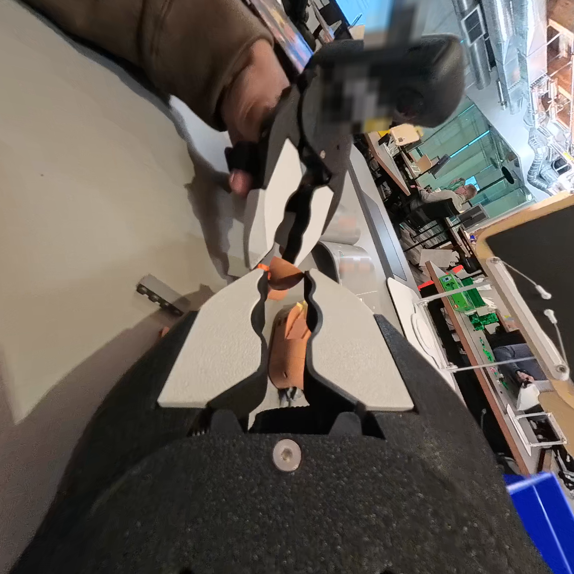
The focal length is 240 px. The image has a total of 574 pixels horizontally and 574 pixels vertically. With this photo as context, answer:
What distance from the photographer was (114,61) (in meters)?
0.217

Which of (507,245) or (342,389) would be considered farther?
(507,245)

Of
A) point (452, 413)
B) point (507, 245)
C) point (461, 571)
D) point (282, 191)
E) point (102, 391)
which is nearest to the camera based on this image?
point (461, 571)

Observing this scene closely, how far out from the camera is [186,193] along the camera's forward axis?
0.213 meters

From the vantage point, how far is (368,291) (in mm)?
359

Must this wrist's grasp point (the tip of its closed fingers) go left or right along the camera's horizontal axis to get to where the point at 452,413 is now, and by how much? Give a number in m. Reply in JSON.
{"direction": "right", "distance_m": 0.043}

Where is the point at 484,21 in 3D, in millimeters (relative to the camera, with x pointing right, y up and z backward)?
(3628, 4867, -4418)

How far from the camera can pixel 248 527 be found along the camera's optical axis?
0.041 m

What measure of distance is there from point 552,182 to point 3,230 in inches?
290.56

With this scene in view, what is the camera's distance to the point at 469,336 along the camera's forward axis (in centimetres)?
147.8

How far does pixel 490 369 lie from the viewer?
1.504 m

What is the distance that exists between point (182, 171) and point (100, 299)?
0.142 metres

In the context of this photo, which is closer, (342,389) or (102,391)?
(342,389)

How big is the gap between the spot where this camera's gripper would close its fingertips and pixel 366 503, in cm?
11.2

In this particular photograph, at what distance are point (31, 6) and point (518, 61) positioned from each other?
7034 millimetres

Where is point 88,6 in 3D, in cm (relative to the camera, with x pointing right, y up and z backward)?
(-14.6, 20.6, -17.7)

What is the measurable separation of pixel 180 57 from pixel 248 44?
5.8 centimetres

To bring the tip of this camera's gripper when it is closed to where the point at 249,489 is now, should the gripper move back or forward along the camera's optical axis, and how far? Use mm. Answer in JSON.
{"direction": "back", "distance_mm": 99}

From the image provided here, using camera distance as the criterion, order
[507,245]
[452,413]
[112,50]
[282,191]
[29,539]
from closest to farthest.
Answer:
[452,413]
[29,539]
[282,191]
[112,50]
[507,245]

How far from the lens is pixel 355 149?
80.5 centimetres

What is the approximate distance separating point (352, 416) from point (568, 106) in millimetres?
6838

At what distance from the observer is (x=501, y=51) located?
429.0 cm

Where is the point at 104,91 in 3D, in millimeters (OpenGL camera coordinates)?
(-150, 162, -199)

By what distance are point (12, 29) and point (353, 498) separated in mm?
320

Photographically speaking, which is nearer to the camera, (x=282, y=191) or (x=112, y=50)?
(x=282, y=191)

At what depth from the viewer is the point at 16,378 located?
10.3 cm

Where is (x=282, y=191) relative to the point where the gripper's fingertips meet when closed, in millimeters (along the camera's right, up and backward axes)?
(-3, 60, -28)
